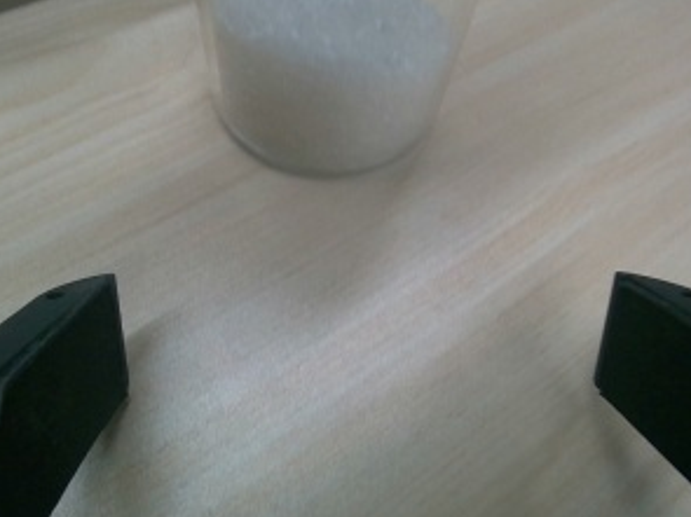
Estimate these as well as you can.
**Question:** Check whether the distance from the camera to the surface at <436, 90> is below 30 centimetres. Write 1 for yes and 0 for no.
**Answer:** 1

**Question:** distance from camera to the surface at <202, 256> in centimetres?
**Answer:** 12.0

**Question:** Tell me the distance from the viewpoint to the surface at <687, 188>. (in centimetres)
**Answer:** 14.4

**Question:** quick q: the surface at <240, 443> farther from cam than the surface at <525, 314>? Write 1 for yes and 0 for no.
**Answer:** 0

**Question:** Tell me how far into the scene the surface at <127, 157> sits, measured from the camera. (in centimetres)
**Answer:** 13.2

**Question:** Range to the surface at <577, 300> in centimetres?
**Answer:** 12.5

